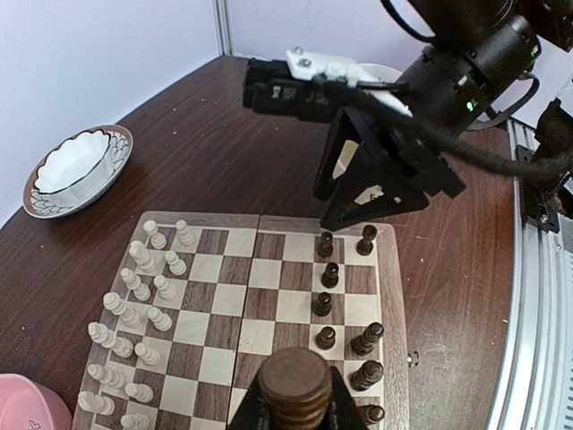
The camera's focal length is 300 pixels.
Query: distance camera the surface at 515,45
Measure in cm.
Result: 12.1 cm
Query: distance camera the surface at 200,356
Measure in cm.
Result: 22.7 cm
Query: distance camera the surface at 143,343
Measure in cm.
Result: 20.8 cm
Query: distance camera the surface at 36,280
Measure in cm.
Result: 29.0 cm
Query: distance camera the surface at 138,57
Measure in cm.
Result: 51.0 cm
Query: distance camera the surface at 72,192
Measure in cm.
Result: 32.0 cm
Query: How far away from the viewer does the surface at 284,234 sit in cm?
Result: 30.4 cm
